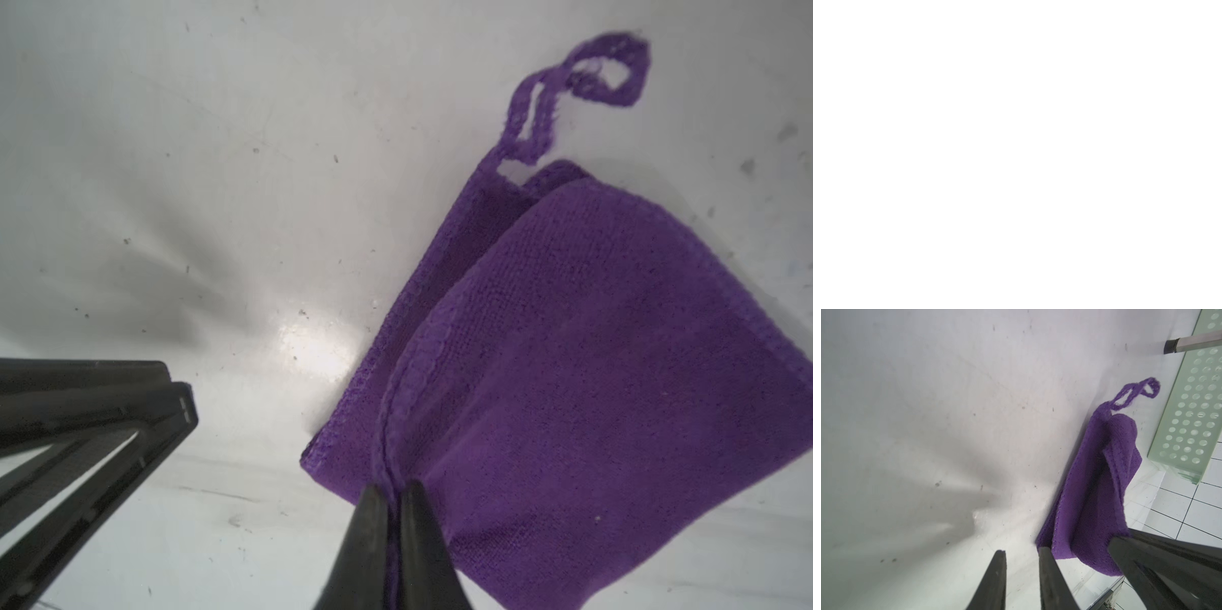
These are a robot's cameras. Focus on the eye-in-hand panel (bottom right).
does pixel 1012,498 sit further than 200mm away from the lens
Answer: no
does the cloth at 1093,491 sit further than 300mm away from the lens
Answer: no
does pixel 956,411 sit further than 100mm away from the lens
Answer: no
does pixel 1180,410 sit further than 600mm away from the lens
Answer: no
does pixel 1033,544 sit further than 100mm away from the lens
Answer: yes
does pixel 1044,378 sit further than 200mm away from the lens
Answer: no
